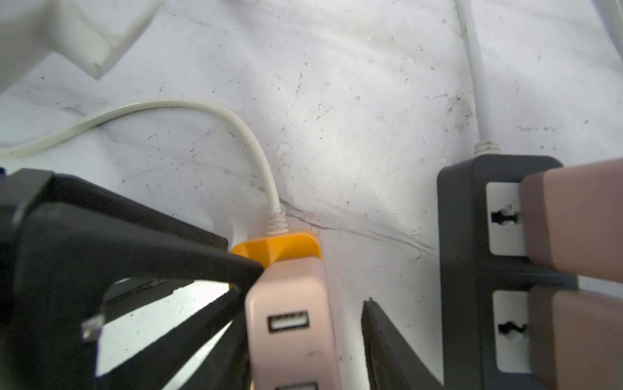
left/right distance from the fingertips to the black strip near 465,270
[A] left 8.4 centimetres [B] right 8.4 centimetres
B
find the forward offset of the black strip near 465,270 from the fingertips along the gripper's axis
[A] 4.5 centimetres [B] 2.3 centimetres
B
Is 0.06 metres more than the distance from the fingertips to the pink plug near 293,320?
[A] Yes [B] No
A
